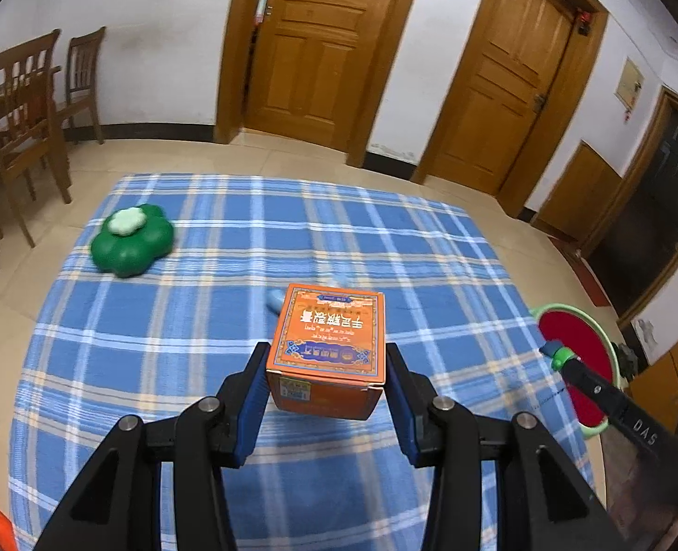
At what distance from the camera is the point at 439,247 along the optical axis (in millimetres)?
362

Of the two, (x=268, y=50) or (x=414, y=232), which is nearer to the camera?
(x=414, y=232)

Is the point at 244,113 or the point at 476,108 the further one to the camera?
the point at 244,113

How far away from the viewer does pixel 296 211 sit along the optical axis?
340mm

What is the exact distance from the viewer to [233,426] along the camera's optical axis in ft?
0.224

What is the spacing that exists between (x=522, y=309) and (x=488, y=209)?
6.239ft

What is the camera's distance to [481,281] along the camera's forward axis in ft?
1.105

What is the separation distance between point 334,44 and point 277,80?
0.461 m

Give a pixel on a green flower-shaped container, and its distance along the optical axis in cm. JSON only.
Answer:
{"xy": [131, 241], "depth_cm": 21.4}

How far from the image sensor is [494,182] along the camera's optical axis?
204.5cm

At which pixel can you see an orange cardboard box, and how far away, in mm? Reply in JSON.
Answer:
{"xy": [329, 332], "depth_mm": 112}

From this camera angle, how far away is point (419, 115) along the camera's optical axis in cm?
148.8

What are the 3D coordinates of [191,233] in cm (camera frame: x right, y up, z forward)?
(-15.7, 4.5, 27.4)

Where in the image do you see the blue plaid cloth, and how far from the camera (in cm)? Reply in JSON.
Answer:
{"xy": [194, 322], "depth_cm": 20.9}

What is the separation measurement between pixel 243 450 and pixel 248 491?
0.381 ft

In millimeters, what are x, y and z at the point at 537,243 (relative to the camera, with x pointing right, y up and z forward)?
(1536, 246, 1812)

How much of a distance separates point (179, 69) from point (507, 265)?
2.315m

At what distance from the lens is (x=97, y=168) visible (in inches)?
47.28

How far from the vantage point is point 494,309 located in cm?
30.6

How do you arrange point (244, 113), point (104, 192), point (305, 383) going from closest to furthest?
1. point (305, 383)
2. point (104, 192)
3. point (244, 113)
